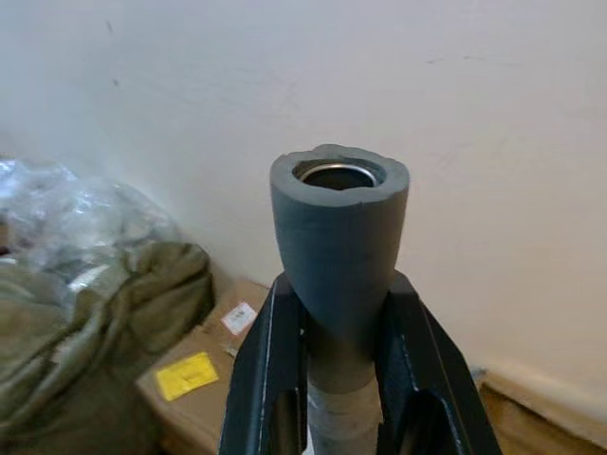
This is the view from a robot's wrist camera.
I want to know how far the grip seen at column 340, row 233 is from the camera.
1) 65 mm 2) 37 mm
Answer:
1
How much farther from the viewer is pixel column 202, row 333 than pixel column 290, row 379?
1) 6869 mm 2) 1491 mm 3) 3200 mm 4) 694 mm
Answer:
4
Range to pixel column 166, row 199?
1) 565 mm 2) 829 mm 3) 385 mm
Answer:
2
